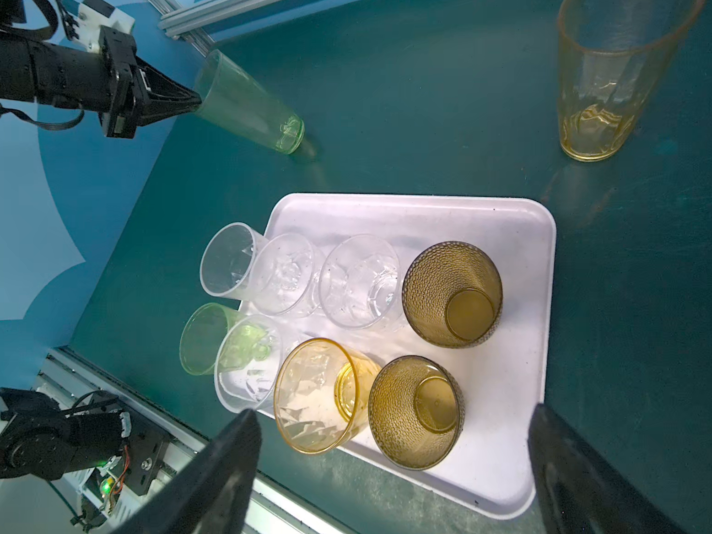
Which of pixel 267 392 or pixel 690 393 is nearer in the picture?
pixel 690 393

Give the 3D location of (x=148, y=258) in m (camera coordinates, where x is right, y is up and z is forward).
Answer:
(-0.384, 0.016, 0.615)

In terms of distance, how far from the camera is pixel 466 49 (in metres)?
0.411

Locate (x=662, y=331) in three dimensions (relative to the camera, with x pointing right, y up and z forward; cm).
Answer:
(25.5, -5.0, 23.5)

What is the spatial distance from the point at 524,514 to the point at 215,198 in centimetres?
59.3

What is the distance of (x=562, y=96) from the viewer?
0.845 ft

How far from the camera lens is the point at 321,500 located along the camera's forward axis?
0.331m

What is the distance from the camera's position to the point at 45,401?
42.9cm

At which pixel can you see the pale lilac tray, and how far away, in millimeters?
(515, 280), 298 millimeters

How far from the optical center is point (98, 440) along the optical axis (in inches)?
17.63

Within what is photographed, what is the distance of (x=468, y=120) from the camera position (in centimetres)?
37.8

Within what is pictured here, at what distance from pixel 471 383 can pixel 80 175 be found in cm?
77.4

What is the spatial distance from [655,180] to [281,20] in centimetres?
72.4

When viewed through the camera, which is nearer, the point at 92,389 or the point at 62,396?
the point at 92,389

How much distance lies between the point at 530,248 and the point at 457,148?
15.1 centimetres

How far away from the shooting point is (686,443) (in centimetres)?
21.2

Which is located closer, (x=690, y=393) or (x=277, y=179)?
(x=690, y=393)

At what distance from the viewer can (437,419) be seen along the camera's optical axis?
0.295 m

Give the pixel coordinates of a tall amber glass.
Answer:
[611,80]
